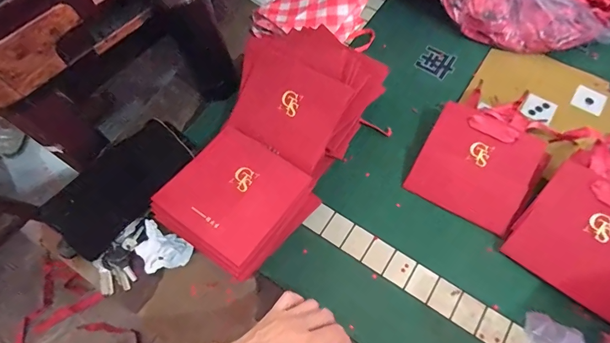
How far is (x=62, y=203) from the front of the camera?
0.50m

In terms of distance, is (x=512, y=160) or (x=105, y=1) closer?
(x=105, y=1)

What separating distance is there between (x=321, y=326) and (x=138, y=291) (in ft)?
0.81

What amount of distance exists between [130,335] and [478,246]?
0.45 m

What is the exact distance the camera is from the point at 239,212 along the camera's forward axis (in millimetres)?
439

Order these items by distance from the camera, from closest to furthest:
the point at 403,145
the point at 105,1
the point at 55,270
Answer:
1. the point at 105,1
2. the point at 403,145
3. the point at 55,270

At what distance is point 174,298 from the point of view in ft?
1.54

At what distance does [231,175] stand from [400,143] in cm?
25.0

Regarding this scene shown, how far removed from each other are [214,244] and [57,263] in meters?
0.78

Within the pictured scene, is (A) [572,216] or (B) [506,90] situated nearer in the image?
(A) [572,216]

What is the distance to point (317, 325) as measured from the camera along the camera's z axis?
14.81 inches

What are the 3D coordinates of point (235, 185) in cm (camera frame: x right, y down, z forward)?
(-8.6, 1.7, 45.5)

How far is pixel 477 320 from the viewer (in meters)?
0.44

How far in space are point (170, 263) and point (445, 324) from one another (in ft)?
1.13

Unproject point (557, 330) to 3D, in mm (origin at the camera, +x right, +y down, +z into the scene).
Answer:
(223, 140, 327)

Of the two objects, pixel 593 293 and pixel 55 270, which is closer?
pixel 593 293

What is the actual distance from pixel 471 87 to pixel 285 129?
1.027ft

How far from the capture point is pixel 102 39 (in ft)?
1.46

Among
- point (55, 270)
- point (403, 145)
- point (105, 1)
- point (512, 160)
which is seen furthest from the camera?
point (55, 270)

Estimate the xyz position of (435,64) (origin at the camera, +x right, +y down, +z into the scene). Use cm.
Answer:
(21.3, -17.4, 60.1)

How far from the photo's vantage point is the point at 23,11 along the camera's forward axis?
1.183ft

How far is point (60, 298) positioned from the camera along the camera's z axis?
36.33 inches

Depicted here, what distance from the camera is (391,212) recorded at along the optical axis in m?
0.50
